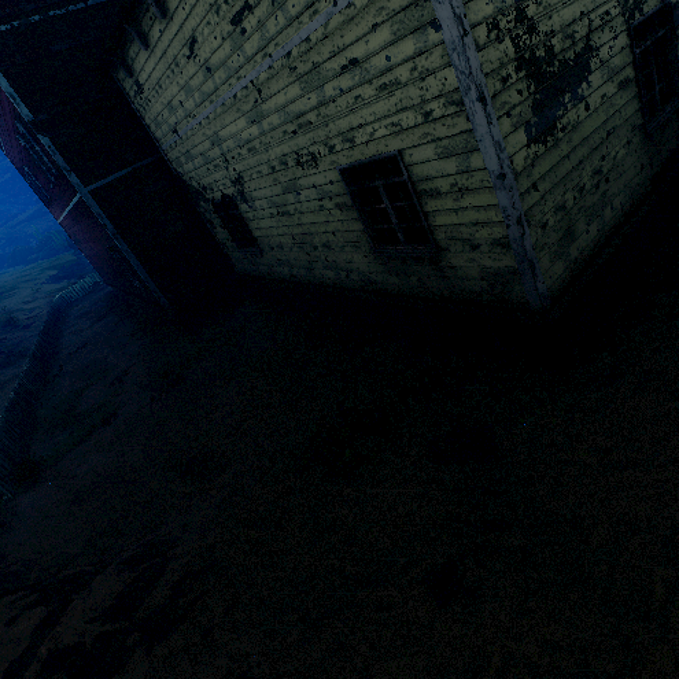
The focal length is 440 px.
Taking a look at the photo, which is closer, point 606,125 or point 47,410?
point 606,125

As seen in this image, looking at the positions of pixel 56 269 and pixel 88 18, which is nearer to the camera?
pixel 88 18

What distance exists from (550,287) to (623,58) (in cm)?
335

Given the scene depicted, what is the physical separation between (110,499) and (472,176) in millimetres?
8254

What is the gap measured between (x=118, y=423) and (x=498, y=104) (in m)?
10.8

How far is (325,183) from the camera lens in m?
6.92

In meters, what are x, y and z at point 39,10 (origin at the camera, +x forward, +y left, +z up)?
(10.87, 7.61, 8.39)

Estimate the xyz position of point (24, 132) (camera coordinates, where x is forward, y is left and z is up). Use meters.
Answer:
(12.47, 8.93, 5.93)

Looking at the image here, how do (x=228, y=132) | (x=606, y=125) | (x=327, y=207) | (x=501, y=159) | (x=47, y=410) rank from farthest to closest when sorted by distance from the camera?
(x=47, y=410) → (x=228, y=132) → (x=327, y=207) → (x=606, y=125) → (x=501, y=159)

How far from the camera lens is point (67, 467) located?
34.2 ft

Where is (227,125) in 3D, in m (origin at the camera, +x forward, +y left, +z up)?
(8.12, 2.11, 4.08)

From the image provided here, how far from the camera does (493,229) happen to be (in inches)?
197

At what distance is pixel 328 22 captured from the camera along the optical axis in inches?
189

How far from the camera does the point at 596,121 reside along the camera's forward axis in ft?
17.3

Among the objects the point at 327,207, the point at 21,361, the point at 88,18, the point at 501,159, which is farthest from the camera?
the point at 21,361

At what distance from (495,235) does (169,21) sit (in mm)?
6827

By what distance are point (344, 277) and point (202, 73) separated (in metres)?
4.47

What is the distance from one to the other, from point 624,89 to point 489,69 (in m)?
2.94

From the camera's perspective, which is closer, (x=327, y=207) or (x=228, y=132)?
(x=327, y=207)

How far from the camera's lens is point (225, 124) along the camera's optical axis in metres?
8.13

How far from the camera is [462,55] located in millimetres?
3884

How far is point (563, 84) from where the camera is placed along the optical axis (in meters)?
4.78

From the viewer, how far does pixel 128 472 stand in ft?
29.4
